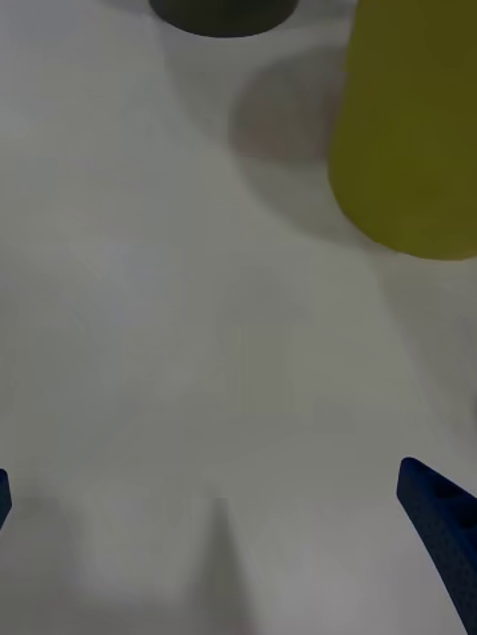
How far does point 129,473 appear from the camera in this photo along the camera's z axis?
300 millimetres

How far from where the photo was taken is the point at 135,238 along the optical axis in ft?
1.25

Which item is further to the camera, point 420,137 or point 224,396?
point 224,396

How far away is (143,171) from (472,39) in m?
0.25

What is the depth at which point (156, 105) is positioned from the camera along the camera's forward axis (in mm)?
446

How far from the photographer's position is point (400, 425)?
336 millimetres

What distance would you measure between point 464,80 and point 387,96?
5.0 centimetres

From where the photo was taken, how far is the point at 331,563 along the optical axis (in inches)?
11.58

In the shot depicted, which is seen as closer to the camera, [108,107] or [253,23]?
[108,107]

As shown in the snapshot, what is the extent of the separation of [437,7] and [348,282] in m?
0.18

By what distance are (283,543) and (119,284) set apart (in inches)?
7.78

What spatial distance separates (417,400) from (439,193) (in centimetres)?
13.0

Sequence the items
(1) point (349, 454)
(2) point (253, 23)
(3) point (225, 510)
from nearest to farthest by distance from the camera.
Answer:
1. (3) point (225, 510)
2. (1) point (349, 454)
3. (2) point (253, 23)

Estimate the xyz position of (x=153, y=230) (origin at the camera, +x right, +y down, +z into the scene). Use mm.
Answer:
(-63, -64, 386)

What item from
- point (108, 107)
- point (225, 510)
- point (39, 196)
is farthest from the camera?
point (108, 107)

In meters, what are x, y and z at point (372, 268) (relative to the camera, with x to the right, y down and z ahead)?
(0.096, -0.036, 0.388)

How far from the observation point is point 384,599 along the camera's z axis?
289 mm

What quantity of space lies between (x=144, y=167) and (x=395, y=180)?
19.1 cm

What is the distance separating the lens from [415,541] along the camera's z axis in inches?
12.02

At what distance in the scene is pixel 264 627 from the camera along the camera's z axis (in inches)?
10.76

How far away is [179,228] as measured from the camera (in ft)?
1.28

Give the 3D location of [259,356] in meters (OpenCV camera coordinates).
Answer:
(0.013, 0.026, 0.349)

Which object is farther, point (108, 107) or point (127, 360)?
point (108, 107)
